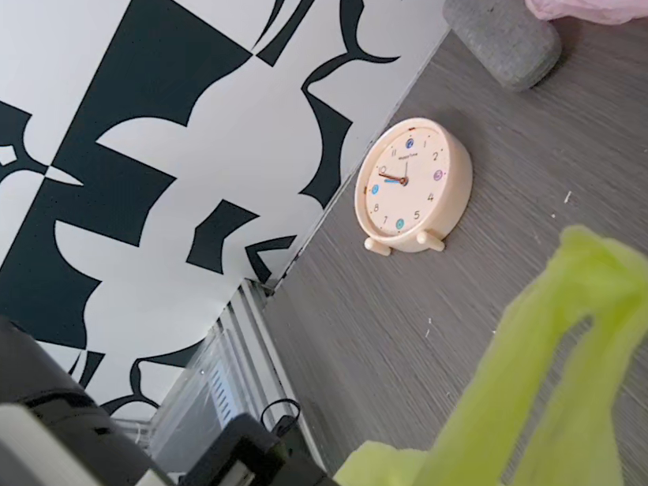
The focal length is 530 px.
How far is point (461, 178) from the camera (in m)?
0.491
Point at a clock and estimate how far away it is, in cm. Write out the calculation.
Pixel: (417, 167)
Edge pixels: (413, 118), (413, 251)
Span in the image = 251 - 118 = 133 px
True span ≈ 12.9 cm
Depth = focal length × true span / span in the image = 530 × 12.9 / 133 = 51.4 cm
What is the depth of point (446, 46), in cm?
58.2
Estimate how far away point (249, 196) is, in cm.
67.7
